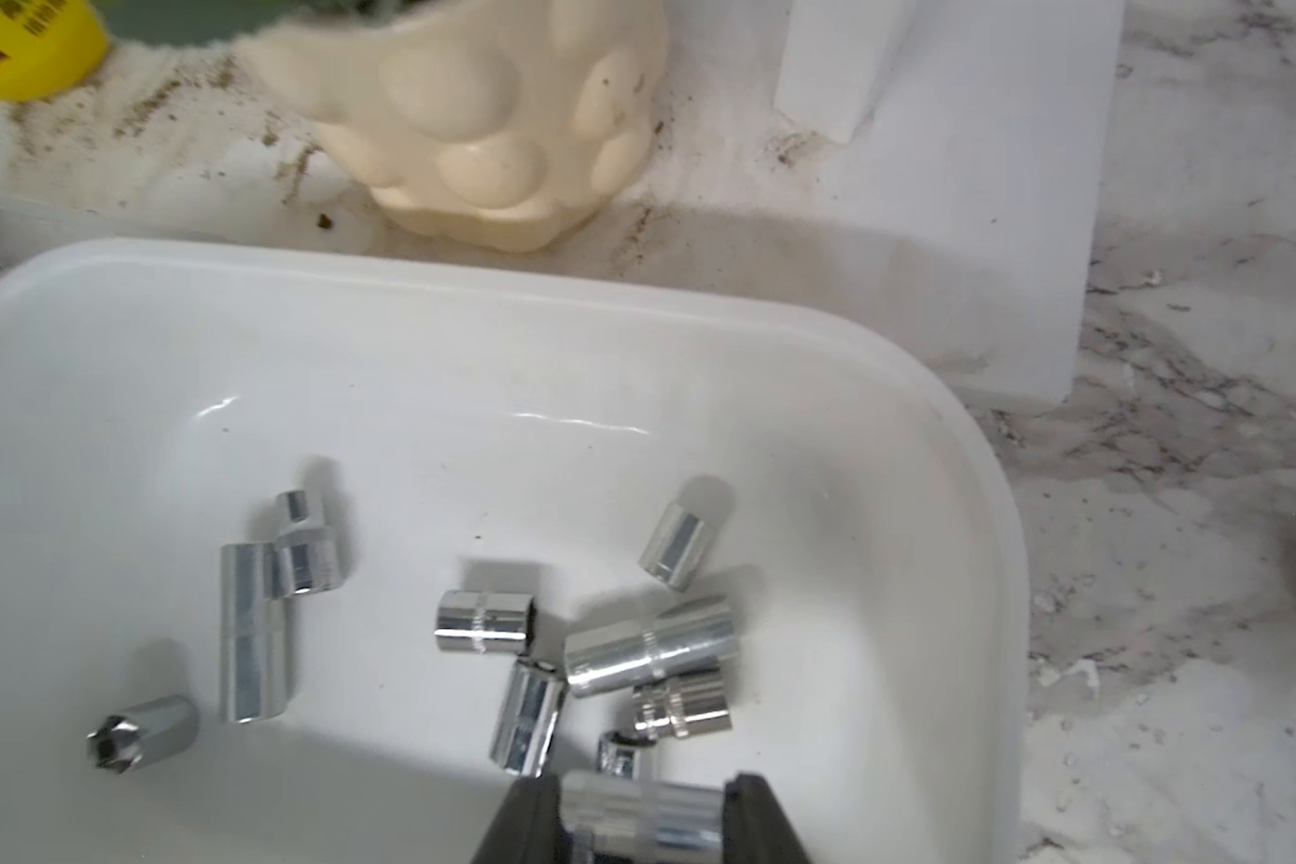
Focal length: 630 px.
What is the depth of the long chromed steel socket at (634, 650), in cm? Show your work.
Real size ≈ 4.7 cm
Endpoints: (564, 668), (734, 626)
Size in pixels = √((734 - 564)² + (668 - 626)²) = 175 px
Depth = focal length · real size / size in pixels = 630 · 4.7 / 175 = 16.9 cm
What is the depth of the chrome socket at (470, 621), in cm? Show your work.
Real size ≈ 2.8 cm
Endpoints: (435, 619), (534, 625)
Size in pixels = √((534 - 435)² + (625 - 619)²) = 99 px
Depth = focal length · real size / size in pixels = 630 · 2.8 / 99 = 17.8 cm
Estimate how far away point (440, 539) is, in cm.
19.1
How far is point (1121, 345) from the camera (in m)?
0.181
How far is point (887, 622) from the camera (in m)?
0.172
